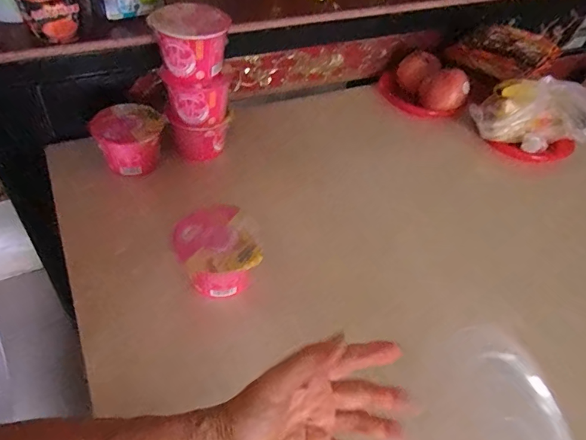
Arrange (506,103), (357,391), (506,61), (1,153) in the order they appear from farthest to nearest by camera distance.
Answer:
(506,61) > (506,103) > (1,153) > (357,391)

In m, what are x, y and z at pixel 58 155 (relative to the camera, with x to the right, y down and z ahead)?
(-0.372, -0.103, 0.669)

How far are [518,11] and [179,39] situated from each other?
0.853 m

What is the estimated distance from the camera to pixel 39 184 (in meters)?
0.706

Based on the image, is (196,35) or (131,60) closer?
(196,35)

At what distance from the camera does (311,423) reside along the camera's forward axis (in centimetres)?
32.3

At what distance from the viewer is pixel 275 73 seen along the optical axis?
0.777 meters

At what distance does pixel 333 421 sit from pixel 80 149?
1.905 feet

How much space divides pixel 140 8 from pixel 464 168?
2.107 ft

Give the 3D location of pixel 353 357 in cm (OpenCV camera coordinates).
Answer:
(4.6, 10.7, 34.3)

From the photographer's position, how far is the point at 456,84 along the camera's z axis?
0.770 m

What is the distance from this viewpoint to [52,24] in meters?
0.515

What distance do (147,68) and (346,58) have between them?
0.372m

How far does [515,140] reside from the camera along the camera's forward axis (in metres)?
0.760

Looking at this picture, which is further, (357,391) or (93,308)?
(93,308)

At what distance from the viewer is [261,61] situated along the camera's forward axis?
0.744 m

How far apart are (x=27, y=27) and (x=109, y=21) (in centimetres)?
10.2

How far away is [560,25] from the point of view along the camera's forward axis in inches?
41.64

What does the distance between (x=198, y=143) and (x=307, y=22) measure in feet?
0.904

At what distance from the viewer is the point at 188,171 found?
2.809 ft

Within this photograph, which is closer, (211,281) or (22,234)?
(211,281)

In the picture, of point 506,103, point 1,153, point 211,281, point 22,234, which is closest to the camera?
point 211,281

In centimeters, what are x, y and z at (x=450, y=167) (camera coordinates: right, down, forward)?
(30.9, -10.4, 87.6)
